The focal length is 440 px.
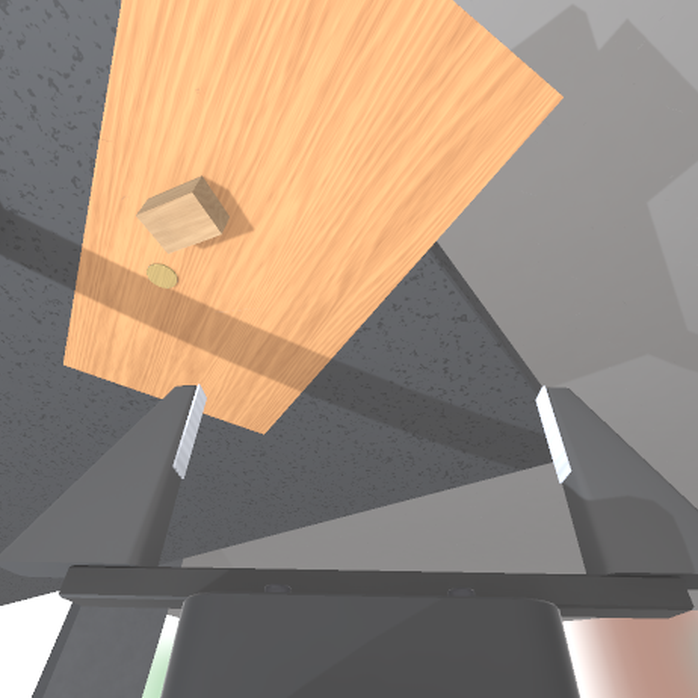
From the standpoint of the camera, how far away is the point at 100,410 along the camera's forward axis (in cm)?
50.1

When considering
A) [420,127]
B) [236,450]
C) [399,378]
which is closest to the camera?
[420,127]

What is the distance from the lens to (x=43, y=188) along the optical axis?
0.996 feet

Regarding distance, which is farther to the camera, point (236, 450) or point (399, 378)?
point (236, 450)

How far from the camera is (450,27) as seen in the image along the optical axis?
0.22 m

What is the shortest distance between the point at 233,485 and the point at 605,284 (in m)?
1.06

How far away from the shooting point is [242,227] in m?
0.32

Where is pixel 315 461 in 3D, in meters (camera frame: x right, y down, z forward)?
(-0.043, 0.144, 0.557)

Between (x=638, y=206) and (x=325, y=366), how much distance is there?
95.0 cm

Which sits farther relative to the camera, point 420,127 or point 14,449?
point 14,449

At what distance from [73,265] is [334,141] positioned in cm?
23.1

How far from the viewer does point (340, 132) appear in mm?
263

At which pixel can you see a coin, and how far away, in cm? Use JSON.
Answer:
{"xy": [162, 275], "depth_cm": 34.9}

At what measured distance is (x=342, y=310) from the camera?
0.37 meters

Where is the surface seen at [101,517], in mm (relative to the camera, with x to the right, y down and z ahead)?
(-54, 37, 96)

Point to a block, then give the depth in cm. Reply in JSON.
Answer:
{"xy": [183, 215], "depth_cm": 28.6}

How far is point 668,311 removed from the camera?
1.21 meters

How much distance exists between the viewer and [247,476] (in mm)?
600

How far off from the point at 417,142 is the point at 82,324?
32.5 cm
